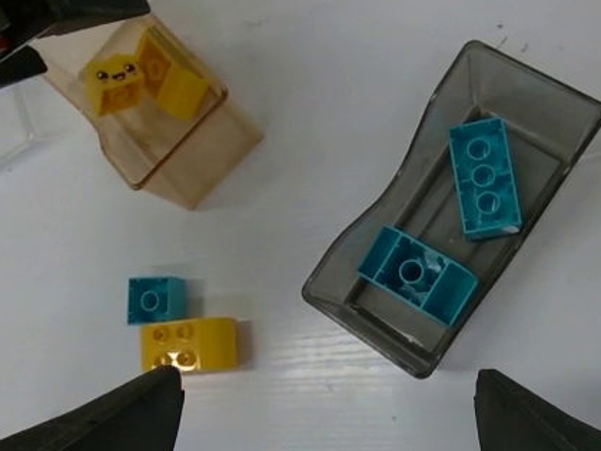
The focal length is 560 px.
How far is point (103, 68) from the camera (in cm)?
36.7
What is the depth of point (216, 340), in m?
0.338
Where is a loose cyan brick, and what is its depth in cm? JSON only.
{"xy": [156, 298], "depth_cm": 36.9}
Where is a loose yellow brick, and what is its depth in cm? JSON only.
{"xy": [191, 347], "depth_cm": 33.5}
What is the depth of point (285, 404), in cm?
35.7
